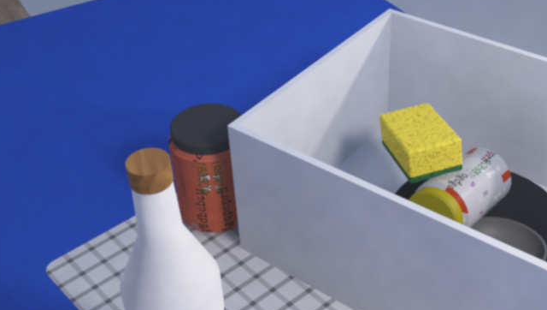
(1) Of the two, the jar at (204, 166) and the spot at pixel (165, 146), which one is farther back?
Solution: the spot at pixel (165, 146)
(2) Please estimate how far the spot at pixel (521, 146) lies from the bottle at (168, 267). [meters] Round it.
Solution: 0.53 meters
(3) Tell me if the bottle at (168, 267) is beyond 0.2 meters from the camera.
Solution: yep
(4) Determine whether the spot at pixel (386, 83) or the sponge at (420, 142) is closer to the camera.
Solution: the sponge at (420, 142)
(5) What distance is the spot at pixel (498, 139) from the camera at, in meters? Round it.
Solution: 0.96 meters
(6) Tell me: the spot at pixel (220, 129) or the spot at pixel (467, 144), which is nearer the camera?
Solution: the spot at pixel (220, 129)
